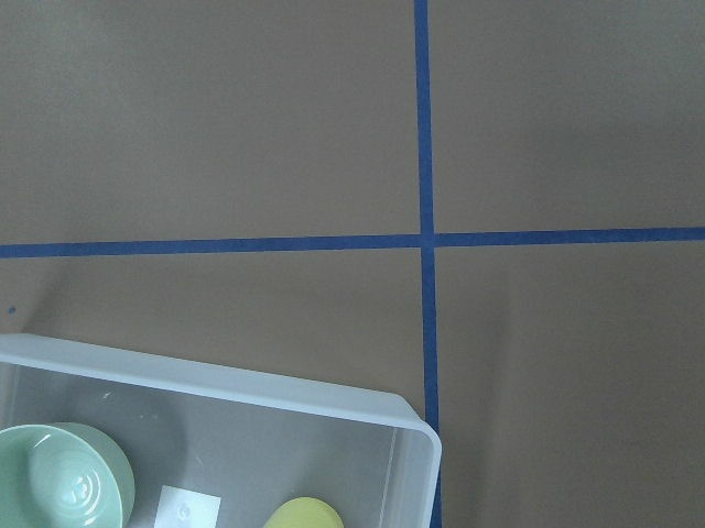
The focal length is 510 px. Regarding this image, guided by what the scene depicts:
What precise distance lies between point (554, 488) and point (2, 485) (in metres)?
0.404

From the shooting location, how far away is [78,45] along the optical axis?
0.388 meters

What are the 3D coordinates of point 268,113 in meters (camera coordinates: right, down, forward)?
(-0.063, -0.115, 0.383)

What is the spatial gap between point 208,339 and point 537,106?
29.8 centimetres

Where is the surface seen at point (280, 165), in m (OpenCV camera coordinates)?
(-0.054, -0.076, 0.382)

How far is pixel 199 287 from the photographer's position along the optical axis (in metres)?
0.382

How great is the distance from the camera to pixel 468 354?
376 mm

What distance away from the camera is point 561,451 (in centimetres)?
37.3

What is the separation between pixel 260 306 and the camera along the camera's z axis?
1.248 feet

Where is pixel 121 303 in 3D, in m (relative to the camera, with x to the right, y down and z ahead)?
(-0.173, 0.027, 0.383)

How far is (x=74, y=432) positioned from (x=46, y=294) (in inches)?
4.21

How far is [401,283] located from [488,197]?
0.090 metres

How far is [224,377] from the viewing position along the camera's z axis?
1.117ft

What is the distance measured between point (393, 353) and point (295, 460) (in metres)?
0.106

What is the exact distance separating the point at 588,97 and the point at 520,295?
154 millimetres

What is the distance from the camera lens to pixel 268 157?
382 millimetres

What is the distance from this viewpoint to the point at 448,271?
377 mm

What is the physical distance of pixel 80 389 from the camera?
38.2 cm
